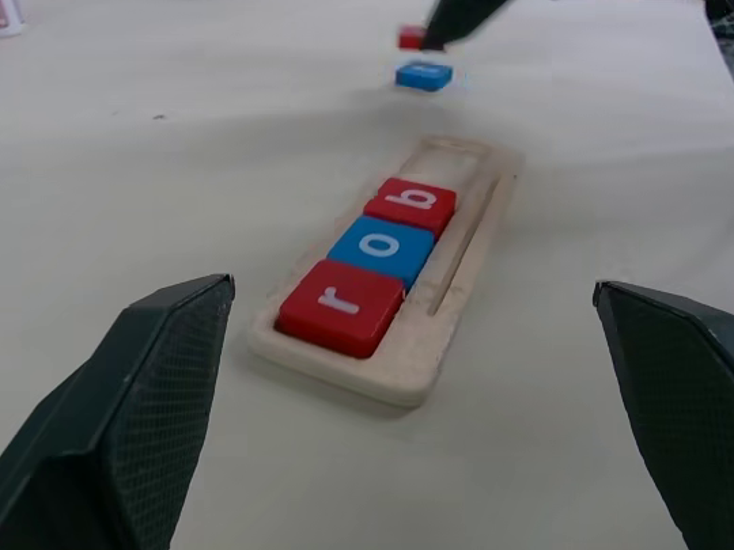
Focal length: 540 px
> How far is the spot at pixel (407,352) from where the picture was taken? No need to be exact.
~7 in
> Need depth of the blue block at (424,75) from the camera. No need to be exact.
~14 in
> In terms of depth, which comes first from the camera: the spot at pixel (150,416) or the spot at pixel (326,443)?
The spot at pixel (150,416)
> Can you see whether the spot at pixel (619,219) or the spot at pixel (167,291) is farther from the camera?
The spot at pixel (619,219)
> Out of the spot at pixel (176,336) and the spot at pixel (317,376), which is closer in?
The spot at pixel (176,336)
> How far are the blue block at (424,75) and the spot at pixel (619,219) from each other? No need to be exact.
~7 in
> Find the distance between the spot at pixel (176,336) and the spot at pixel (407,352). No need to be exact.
~4 in
